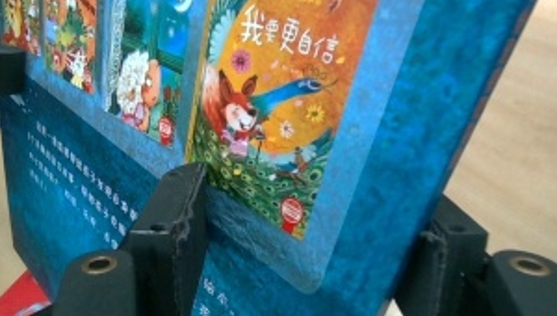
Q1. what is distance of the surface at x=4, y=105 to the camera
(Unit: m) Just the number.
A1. 0.203

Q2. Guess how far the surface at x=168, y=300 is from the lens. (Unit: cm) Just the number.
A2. 7.1

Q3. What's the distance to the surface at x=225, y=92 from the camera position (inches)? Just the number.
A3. 3.5

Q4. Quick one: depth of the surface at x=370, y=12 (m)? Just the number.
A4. 0.067

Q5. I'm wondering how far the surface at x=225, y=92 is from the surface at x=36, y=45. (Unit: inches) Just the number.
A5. 4.9

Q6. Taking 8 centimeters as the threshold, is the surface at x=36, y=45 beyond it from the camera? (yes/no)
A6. Yes.

